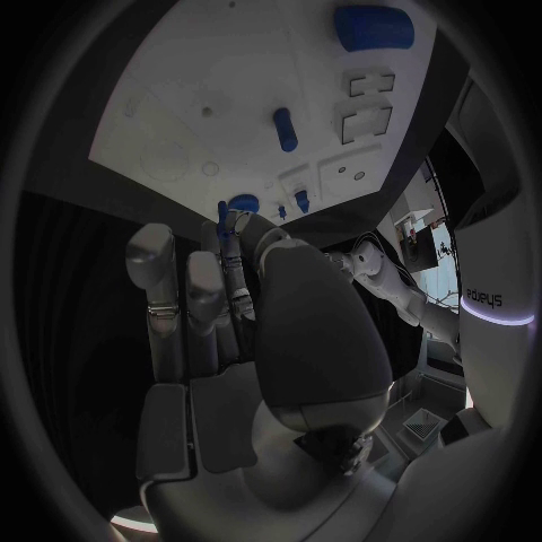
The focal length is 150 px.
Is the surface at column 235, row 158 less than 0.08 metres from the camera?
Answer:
No.
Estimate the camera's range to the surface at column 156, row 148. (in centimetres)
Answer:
12.5
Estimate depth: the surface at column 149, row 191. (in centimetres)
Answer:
18.1
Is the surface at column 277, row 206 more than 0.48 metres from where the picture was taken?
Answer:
No.
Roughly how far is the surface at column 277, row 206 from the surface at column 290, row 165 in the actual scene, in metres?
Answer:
0.105
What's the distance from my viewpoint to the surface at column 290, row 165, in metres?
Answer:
0.208
